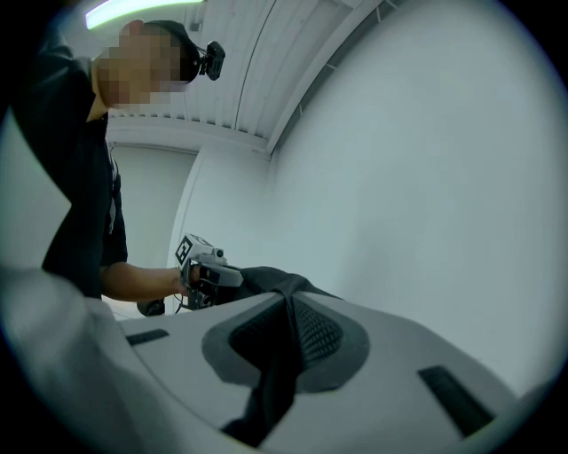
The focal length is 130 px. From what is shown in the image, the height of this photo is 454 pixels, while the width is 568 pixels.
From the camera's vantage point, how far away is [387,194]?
1.207ft

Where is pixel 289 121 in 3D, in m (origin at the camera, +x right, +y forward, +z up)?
(0.022, 1.462, 1.334)

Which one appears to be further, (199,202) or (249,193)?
(249,193)

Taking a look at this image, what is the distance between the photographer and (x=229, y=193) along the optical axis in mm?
1504

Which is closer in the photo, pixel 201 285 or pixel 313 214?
pixel 201 285

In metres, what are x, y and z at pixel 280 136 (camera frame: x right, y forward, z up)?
(-0.108, 1.612, 1.205)

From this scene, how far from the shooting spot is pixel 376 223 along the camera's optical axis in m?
0.392

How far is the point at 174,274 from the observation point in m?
0.252

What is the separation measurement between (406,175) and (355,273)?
358mm

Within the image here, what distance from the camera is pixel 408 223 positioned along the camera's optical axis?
0.966ft

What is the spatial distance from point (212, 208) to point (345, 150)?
1.404m

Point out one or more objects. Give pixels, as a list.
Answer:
- backpack fabric (276,282)

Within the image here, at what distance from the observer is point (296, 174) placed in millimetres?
1046

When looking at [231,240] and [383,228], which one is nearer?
[383,228]

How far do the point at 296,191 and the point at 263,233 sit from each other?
681 mm

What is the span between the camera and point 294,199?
995 mm

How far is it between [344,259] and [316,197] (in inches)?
15.77

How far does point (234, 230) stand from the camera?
1.454 metres
